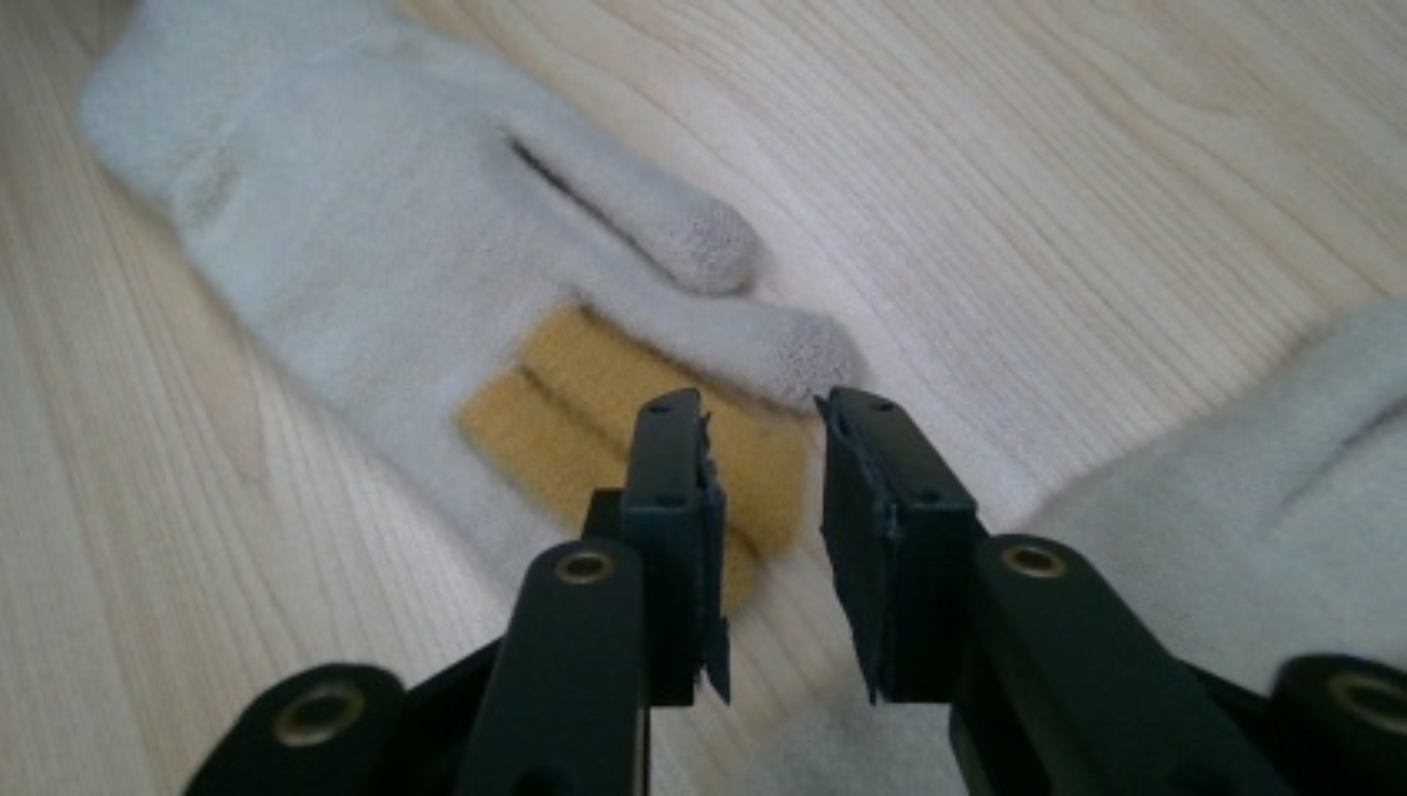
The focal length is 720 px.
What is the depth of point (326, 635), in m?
0.147
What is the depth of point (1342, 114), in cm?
16.7
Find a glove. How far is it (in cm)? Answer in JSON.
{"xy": [416, 220], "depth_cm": 16.3}
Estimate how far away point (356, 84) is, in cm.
17.1
